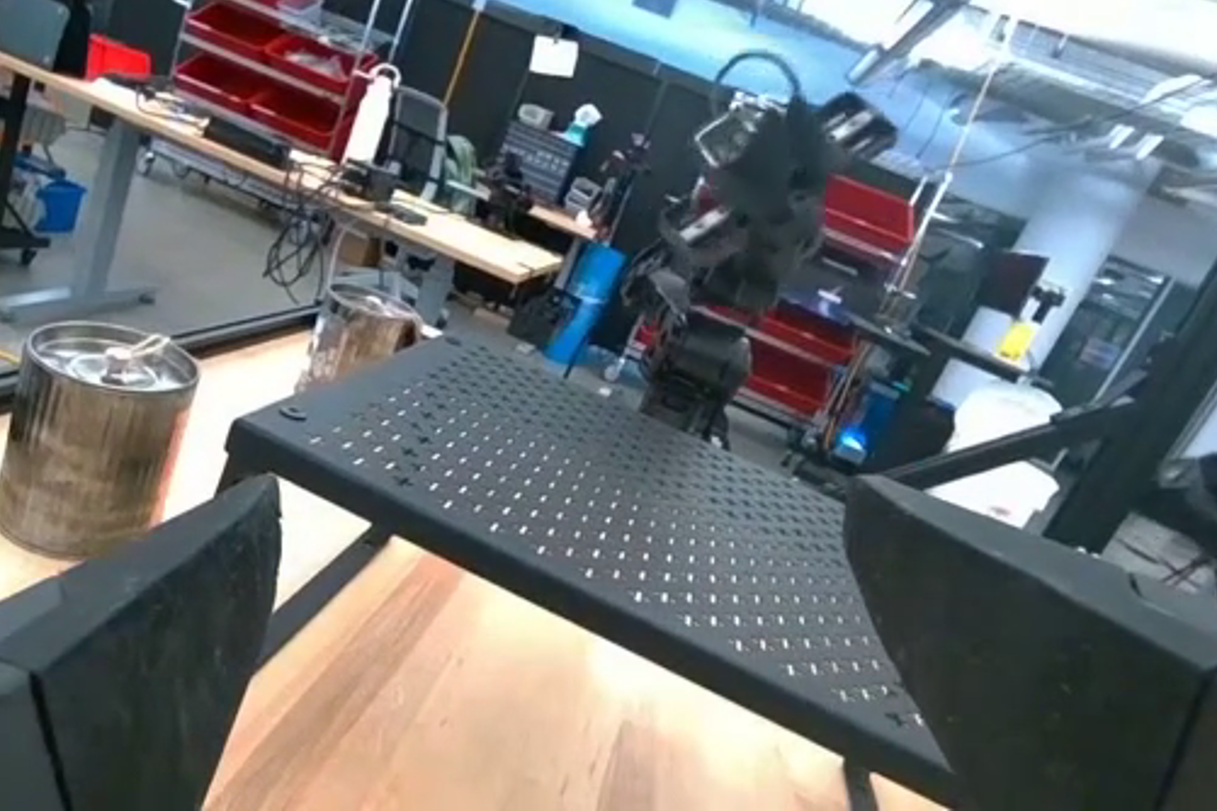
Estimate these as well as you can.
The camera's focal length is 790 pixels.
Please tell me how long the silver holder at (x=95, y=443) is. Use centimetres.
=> 11.2 centimetres
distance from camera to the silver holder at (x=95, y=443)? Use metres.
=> 0.347 metres
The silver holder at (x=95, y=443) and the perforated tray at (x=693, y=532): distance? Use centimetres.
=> 25.8 centimetres
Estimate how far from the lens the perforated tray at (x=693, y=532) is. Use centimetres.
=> 28.6 centimetres
